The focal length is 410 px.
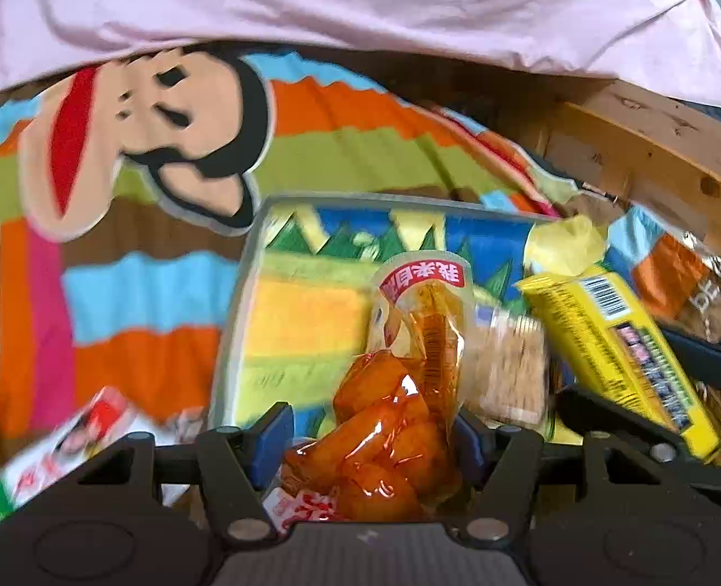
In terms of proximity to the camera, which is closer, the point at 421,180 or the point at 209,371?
the point at 209,371

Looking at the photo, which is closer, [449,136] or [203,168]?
[203,168]

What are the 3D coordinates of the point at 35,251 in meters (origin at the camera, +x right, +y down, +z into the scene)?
(-0.281, -0.040, 0.266)

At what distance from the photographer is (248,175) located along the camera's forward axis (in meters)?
0.388

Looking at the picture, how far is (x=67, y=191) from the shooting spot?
0.300m

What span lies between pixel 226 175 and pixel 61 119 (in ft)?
0.728

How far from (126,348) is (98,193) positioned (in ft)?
0.515

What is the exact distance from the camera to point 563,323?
0.469 feet

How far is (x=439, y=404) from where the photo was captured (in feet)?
0.429

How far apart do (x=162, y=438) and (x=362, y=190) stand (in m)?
0.296

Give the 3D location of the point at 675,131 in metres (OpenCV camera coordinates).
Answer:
(0.427, -0.228, 0.399)

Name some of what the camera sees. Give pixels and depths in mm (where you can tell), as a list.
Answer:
- cracker pack (509, 371): 277 mm
- striped cartoon blanket (147, 272): 294 mm
- yellow packet (624, 349): 131 mm
- clear tray (234, 316)

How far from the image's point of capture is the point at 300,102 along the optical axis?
428 millimetres

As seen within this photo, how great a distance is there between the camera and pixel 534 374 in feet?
0.913

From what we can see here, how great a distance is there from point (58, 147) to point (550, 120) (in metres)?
0.704

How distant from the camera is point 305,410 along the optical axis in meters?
0.267

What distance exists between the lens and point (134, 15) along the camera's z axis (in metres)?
0.378

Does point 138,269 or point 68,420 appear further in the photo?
point 138,269
